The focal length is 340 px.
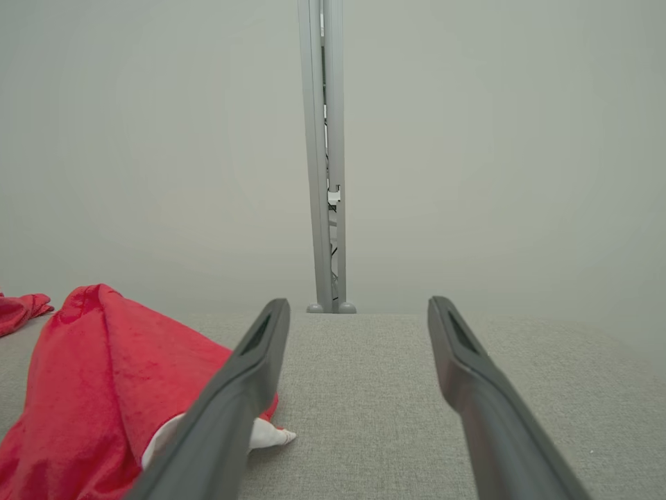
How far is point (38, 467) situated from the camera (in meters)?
0.174

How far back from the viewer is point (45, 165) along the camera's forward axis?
747mm

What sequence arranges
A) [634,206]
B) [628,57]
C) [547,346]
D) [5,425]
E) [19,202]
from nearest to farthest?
[5,425]
[547,346]
[628,57]
[634,206]
[19,202]

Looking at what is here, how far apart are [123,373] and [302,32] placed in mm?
621

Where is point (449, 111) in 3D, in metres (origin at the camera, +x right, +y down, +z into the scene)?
(0.215, -0.256, 0.640)

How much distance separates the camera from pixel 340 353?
370mm

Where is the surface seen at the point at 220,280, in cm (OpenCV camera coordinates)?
(-25.3, 6.9, 78.8)

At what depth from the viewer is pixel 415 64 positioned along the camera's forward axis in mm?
625

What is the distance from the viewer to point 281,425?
26.8 centimetres

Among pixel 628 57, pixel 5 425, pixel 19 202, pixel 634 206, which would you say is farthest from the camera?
pixel 19 202

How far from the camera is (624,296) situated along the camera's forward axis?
698 millimetres

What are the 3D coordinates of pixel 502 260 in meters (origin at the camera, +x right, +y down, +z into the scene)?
(0.364, 0.021, 0.712)

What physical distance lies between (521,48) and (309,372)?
64.2cm

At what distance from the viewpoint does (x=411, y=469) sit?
0.744ft

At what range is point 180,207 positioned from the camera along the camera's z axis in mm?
746

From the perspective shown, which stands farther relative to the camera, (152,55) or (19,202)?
(19,202)

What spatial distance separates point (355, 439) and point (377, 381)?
0.074 m

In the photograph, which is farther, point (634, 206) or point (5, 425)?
point (634, 206)

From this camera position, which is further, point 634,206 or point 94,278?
point 94,278

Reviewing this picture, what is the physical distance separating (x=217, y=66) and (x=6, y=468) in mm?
657

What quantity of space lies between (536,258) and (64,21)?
1.018 m

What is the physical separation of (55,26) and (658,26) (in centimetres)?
106.6

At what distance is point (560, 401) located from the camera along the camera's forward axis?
286mm
